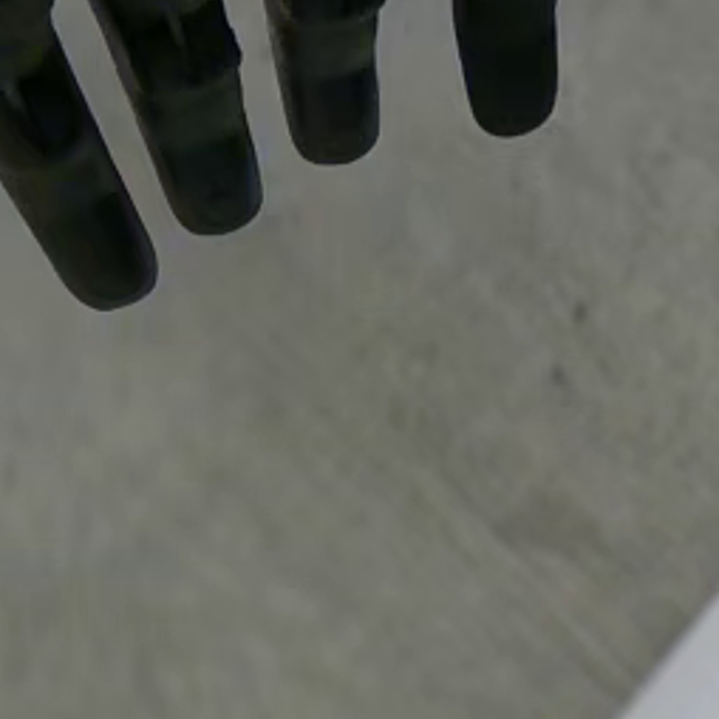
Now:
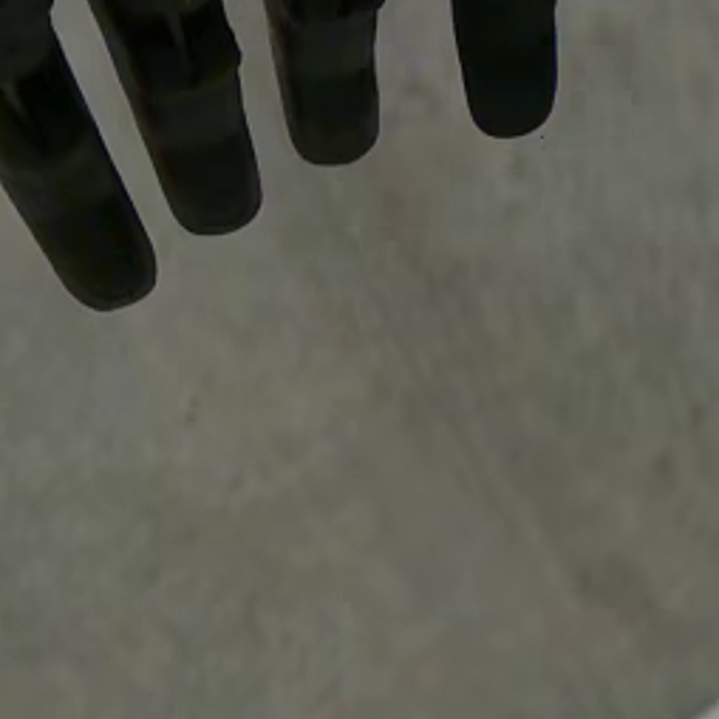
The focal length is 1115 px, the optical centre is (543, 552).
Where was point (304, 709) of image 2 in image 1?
out of view
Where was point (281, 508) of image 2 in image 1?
[146, 547]
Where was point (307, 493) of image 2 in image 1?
[170, 523]
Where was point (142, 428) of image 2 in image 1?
out of view
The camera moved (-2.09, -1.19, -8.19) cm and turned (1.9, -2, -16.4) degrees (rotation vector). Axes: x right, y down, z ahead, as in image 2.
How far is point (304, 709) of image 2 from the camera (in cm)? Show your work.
In image 1: out of view, so can't triangulate
Depth ≈ 64.3 cm
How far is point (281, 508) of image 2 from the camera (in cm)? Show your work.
In image 1: (146, 547)
Lens distortion: small
Without the rotation = (146, 547) rotated by (-1.9, 2, 16.4) degrees = (201, 478)
Disparity in x = 201 − 281 = -80 px
Pixels from centre = 201 − 543 = -342 px
Depth = (focal length × move right − pixels from centre × move ahead) ÷ disparity = (1115 × (-2.09) − (-342) × (-8.19)) ÷ (-80) = (-2330.35 − 2800.98) ÷ (-80) = -5131.33 ÷ (-80) = 64.1 cm
